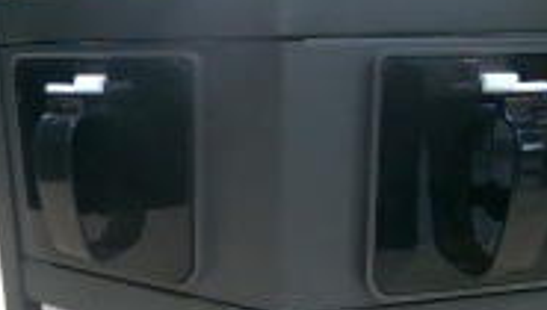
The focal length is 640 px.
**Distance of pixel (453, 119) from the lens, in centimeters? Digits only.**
20

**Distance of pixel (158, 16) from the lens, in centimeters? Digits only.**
20

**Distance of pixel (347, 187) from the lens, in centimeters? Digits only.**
20

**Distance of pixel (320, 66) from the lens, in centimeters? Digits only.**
19

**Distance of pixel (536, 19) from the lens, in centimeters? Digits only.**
21

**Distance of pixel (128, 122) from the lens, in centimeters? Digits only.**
20

